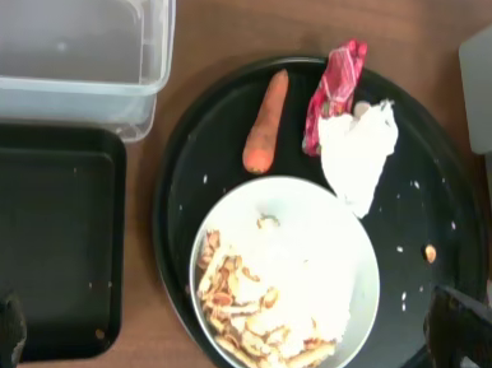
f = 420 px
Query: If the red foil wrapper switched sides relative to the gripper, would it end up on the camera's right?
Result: no
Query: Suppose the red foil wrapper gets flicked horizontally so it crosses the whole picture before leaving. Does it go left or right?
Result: left
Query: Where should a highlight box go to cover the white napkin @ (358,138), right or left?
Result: right
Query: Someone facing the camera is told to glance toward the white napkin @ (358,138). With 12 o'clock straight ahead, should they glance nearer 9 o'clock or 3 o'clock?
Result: 9 o'clock
